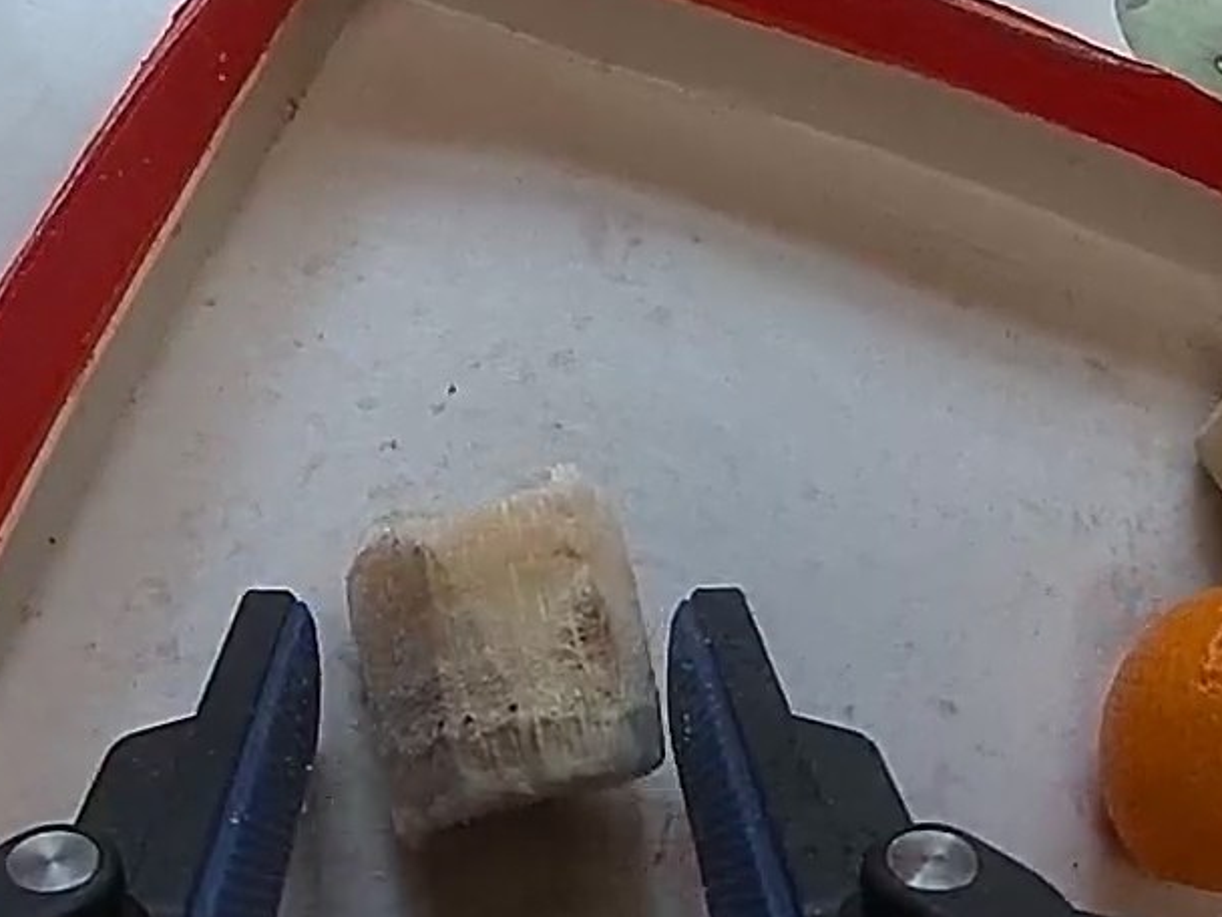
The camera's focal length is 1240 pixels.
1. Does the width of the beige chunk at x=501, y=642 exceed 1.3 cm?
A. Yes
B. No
A
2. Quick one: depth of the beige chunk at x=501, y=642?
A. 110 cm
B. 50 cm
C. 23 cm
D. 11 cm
D
